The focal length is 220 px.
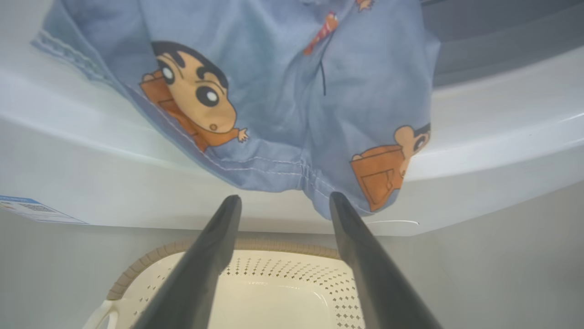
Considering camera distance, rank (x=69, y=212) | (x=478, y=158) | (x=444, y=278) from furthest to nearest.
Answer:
(x=444, y=278) > (x=69, y=212) > (x=478, y=158)

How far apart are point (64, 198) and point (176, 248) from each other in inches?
4.91

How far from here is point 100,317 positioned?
177 millimetres

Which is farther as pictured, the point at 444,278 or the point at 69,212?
the point at 444,278

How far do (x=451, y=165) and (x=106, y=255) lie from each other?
440 millimetres

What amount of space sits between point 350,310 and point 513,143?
26.5 cm

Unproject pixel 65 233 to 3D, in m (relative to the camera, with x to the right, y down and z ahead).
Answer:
(-0.336, 0.109, 0.312)

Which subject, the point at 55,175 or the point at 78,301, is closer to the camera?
the point at 55,175

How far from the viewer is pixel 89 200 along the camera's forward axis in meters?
0.221

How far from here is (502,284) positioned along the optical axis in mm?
406

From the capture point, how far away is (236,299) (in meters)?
0.318

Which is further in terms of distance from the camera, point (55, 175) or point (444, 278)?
point (444, 278)

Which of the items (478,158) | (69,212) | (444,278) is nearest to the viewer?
(478,158)

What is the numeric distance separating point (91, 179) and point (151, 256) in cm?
9.0

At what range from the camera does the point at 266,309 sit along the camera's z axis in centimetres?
32.0

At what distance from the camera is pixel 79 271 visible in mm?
293

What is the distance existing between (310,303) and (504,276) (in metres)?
0.404

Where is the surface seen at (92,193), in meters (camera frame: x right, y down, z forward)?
(-0.194, 0.033, 0.208)

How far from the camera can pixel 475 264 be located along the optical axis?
1.366 ft

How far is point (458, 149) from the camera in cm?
15.8

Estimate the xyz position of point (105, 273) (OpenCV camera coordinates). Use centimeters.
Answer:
(-26.3, 16.0, 29.9)

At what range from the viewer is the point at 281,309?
0.323m

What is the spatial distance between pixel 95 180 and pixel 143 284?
108 mm
